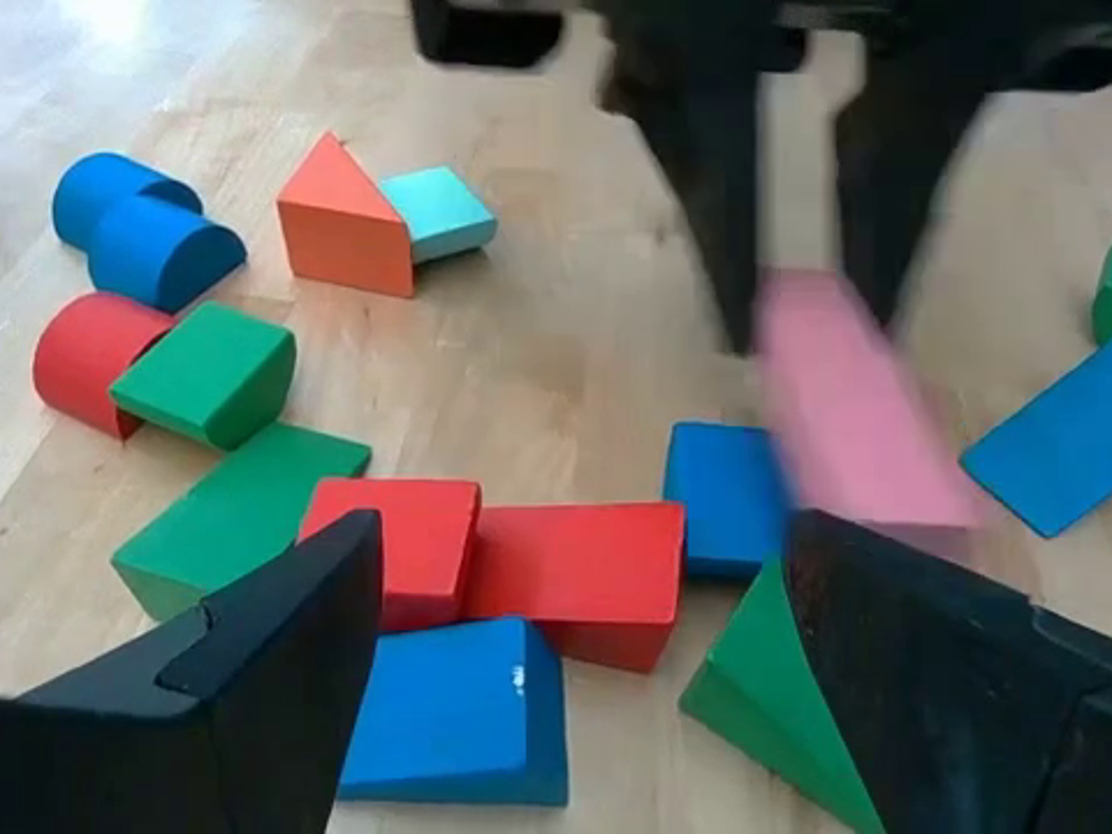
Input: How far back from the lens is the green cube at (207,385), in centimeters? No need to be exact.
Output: approx. 18 cm
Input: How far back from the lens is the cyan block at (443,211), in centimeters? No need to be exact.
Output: approx. 24 cm
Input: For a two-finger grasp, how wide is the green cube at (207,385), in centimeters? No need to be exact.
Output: approx. 3 cm
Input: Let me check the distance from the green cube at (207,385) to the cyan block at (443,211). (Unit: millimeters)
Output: approx. 97 mm
